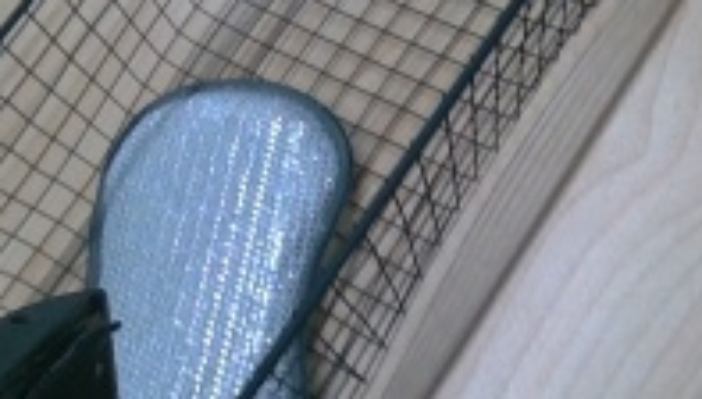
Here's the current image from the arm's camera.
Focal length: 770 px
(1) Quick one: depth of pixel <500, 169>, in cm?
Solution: It's about 26.9 cm away.
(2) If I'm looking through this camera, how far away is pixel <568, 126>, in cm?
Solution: Depth: 26.8 cm.
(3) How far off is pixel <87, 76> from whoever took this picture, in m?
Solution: About 0.339 m from the camera.
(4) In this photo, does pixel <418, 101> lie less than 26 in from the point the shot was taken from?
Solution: Yes
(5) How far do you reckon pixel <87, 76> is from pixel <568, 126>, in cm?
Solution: Close to 20.3 cm.
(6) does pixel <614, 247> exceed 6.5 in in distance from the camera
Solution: Yes
